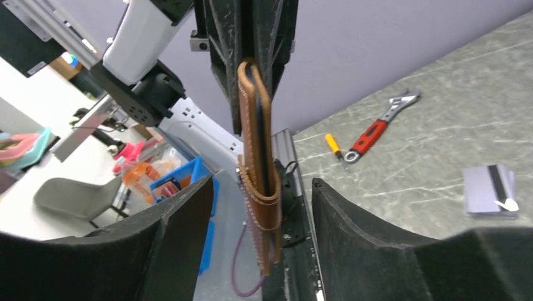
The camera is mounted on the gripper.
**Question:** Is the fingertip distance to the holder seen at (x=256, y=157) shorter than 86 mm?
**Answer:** yes

